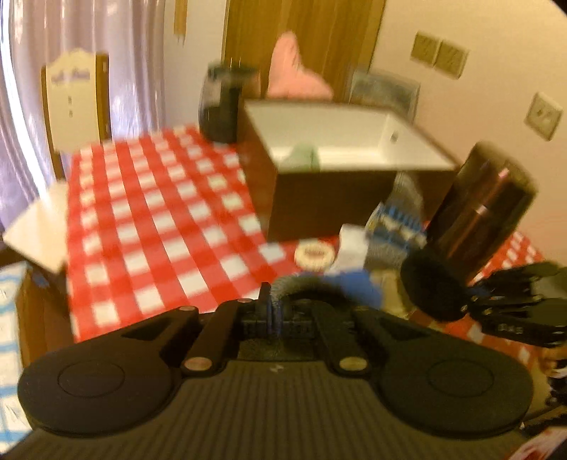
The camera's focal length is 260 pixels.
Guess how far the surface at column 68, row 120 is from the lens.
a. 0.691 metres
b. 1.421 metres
a
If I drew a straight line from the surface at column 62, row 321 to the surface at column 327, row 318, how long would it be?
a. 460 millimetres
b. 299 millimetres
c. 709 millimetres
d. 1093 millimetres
d
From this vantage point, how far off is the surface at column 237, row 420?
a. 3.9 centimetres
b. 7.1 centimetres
a
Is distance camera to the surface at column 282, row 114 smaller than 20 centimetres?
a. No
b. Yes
a
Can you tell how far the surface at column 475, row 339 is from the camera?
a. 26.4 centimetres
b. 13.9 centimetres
a
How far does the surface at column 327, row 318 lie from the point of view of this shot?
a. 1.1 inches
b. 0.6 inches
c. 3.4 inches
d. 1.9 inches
c
